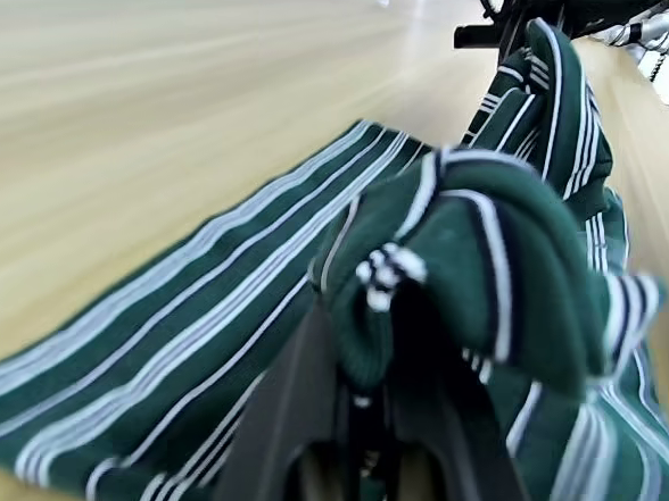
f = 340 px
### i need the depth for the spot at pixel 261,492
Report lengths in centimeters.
4.9 cm.

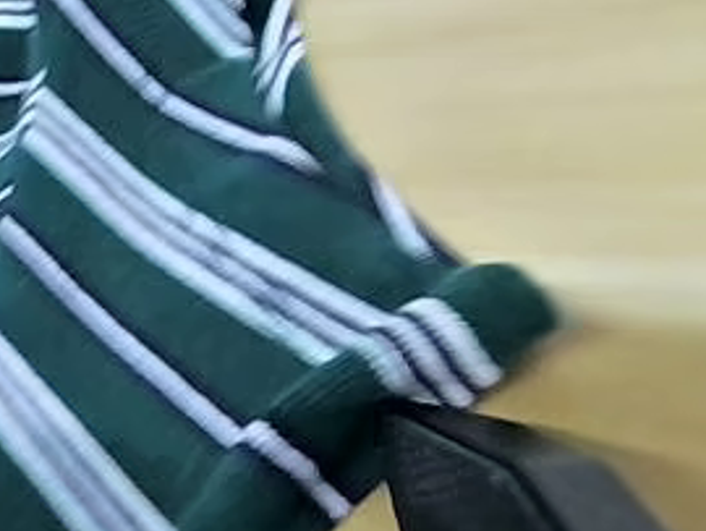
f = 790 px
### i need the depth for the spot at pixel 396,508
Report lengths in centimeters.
9.5 cm.

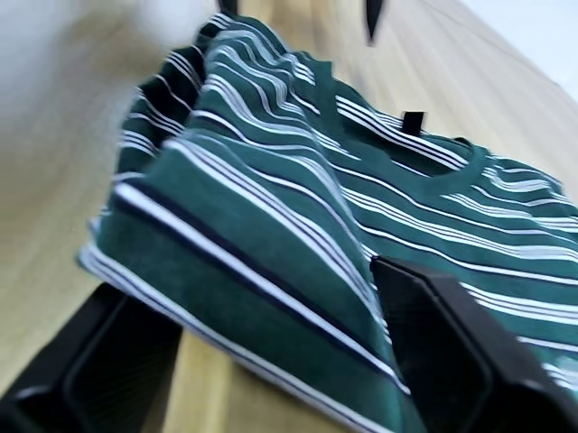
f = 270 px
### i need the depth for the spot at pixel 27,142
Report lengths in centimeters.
11.0 cm.

